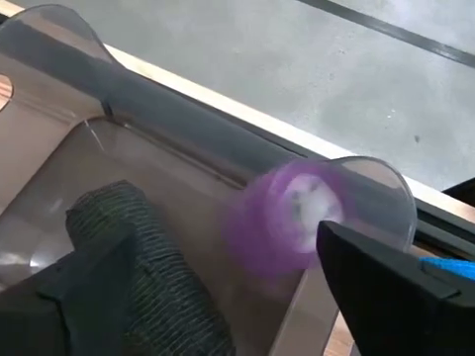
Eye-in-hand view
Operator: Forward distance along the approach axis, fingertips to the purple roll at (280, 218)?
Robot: Roughly 3.3 cm.
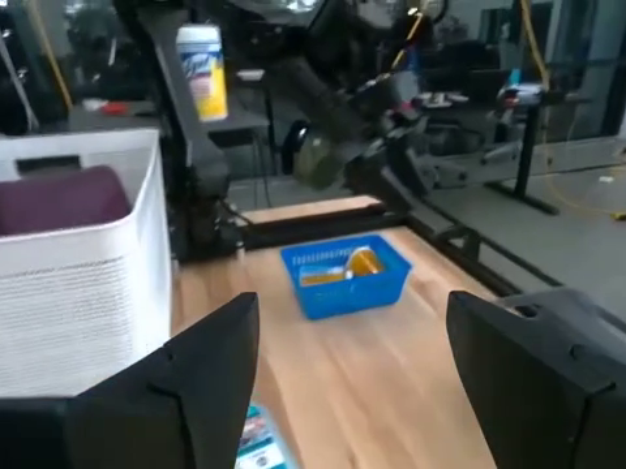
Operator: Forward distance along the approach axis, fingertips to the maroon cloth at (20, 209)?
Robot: Roughly 28.2 cm.
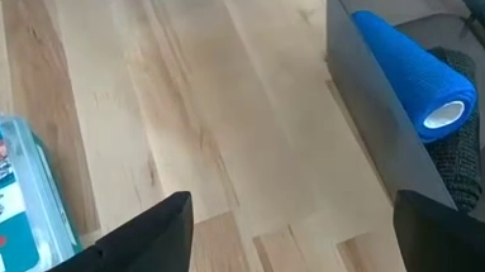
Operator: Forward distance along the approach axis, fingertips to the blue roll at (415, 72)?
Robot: Roughly 12.7 cm.
